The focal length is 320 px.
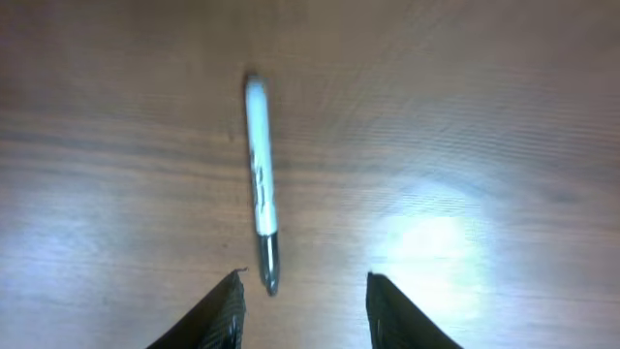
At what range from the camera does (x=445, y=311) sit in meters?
0.23

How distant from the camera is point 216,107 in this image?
173 millimetres

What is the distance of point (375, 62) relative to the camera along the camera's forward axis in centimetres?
16.2

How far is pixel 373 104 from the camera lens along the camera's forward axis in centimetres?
17.0

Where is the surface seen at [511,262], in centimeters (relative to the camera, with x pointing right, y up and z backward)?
(13.6, -5.9, -20.8)

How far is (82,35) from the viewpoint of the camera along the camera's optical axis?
160 millimetres

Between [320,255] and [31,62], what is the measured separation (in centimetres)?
19.8

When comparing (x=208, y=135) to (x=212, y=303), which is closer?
(x=212, y=303)

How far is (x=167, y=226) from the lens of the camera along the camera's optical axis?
20.4cm

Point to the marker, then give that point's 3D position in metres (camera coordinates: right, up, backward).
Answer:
[259, 174], at (-0.027, -0.001, -0.176)

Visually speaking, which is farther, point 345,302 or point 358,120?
point 345,302

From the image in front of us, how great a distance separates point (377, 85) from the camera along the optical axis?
0.17 metres

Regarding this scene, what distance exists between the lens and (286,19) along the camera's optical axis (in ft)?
0.51

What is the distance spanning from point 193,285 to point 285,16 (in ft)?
0.61

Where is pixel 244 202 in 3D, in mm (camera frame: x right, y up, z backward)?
(-39, -18, -195)

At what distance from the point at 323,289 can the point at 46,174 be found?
0.19m

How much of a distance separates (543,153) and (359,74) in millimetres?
116
